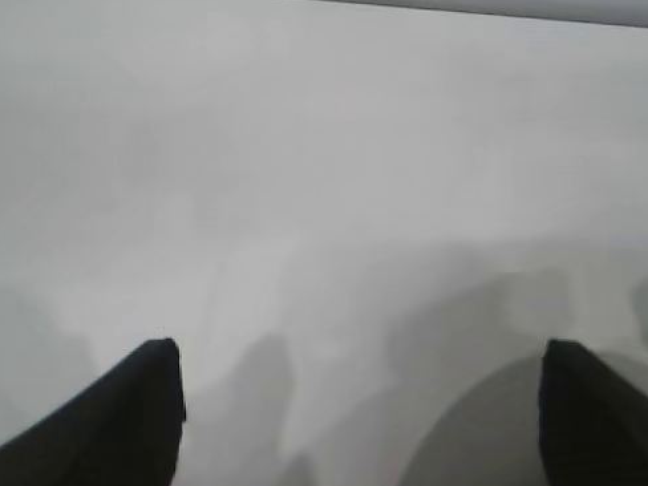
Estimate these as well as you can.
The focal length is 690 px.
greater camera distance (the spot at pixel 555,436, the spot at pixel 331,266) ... the spot at pixel 331,266
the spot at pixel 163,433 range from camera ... 0.114 metres
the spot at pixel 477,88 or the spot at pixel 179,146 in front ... the spot at pixel 179,146
